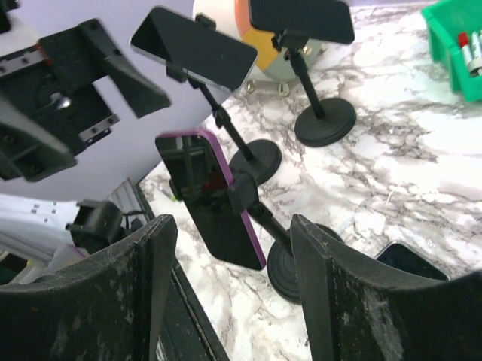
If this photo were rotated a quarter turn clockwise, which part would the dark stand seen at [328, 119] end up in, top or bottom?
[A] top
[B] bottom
[B]
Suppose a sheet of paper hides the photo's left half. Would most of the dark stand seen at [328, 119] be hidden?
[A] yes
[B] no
[B]
